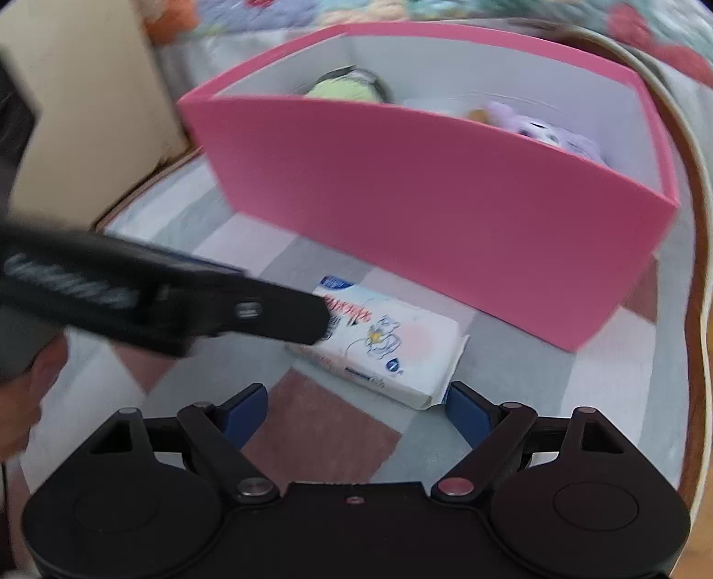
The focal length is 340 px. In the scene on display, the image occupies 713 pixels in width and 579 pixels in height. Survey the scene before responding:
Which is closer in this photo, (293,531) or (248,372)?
(293,531)

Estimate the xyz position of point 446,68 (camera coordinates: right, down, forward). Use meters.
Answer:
(0.082, -0.206, 0.258)

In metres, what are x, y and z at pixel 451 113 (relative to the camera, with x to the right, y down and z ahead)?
(0.089, -0.168, 0.282)

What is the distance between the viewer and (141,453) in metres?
0.058

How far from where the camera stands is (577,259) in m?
0.116

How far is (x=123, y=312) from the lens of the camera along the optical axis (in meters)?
0.066

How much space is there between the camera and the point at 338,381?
164 millimetres

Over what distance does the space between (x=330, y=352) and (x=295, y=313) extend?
0.180 ft

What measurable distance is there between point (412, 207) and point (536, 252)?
6.0cm

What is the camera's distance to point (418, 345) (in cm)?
15.0

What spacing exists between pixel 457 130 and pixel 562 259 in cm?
6.7

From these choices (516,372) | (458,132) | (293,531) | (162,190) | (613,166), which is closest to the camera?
(293,531)

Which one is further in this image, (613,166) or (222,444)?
(613,166)

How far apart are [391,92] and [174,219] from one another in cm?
25.1

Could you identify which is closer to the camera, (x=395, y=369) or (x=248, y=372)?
(x=395, y=369)

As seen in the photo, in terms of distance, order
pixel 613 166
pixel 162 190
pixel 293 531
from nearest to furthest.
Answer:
pixel 293 531 → pixel 613 166 → pixel 162 190

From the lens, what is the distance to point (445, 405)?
0.142 m

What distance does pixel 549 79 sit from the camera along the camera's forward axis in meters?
0.209

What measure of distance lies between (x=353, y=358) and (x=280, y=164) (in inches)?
4.65

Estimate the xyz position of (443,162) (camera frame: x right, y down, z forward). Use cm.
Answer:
(3.4, -5.0, 12.3)

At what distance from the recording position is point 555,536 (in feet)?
0.122

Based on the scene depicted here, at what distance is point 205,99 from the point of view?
0.171 meters

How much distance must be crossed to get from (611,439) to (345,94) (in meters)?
0.254
